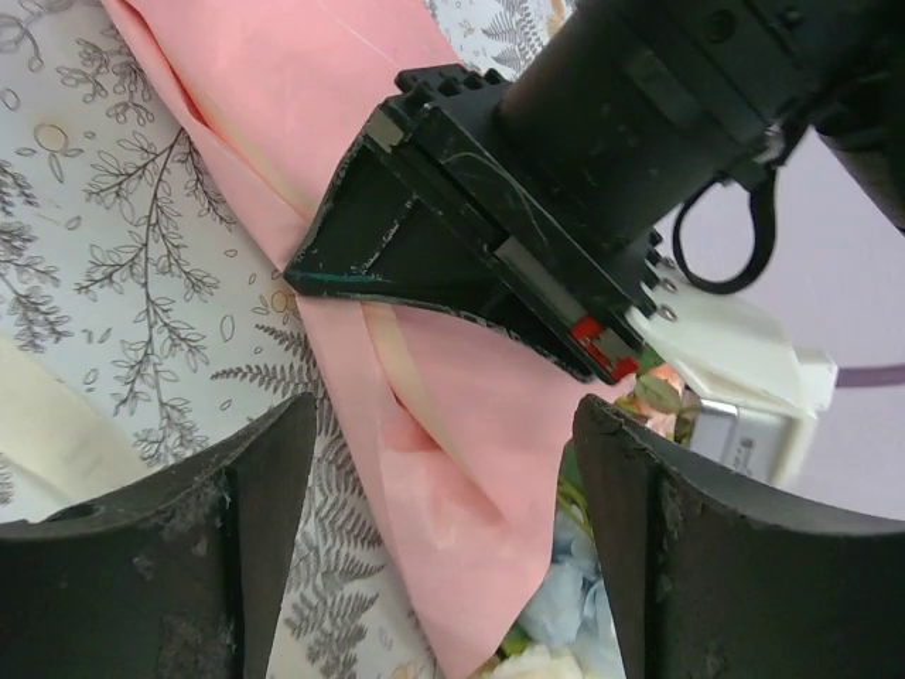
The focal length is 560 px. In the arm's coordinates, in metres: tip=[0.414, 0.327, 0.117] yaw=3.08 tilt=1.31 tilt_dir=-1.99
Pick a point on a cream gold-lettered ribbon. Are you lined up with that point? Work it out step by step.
Cream gold-lettered ribbon: pixel (54, 437)
Spot straight below the gripper: (232, 428)
Offset right in the image: about -0.057 m
Offset up in the image: about -0.006 m
Image right, in the arm's axes = (cos(yaw), sin(yaw)) = (cos(3.08), sin(3.08)) = (-0.998, 0.062)
Image up, in the arm's axes = (-sin(yaw), cos(yaw)) = (-0.062, -0.998)
Move = offset right * image right + offset up * image up = -0.057 * (-0.998, 0.062) + (-0.006) * (-0.062, -0.998) = (0.057, 0.002) m
Target = tip + move = (0.414, 0.327) + (0.057, 0.002) = (0.471, 0.329) m
Length of the move = sqrt(0.057^2 + 0.002^2) = 0.057 m
Lined up (within 0.02 m)? 0.057 >= 0.02, so no
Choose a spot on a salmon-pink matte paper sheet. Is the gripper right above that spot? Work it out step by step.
Salmon-pink matte paper sheet: pixel (293, 74)
Spot straight below the gripper: (232, 428)
Offset right in the image: about 0.002 m
Offset up in the image: about 0.148 m
Image right, in the arm's axes = (cos(yaw), sin(yaw)) = (cos(3.08), sin(3.08)) = (-0.998, 0.062)
Image up, in the arm's axes = (-sin(yaw), cos(yaw)) = (-0.062, -0.998)
Move = offset right * image right + offset up * image up = 0.002 * (-0.998, 0.062) + 0.148 * (-0.062, -0.998) = (-0.011, -0.148) m
Target = tip + move = (0.414, 0.327) + (-0.011, -0.148) = (0.403, 0.179) m
Length of the move = sqrt((-0.011)^2 + (-0.148)^2) = 0.148 m
Lined up (within 0.02 m)? 0.148 >= 0.02, so no
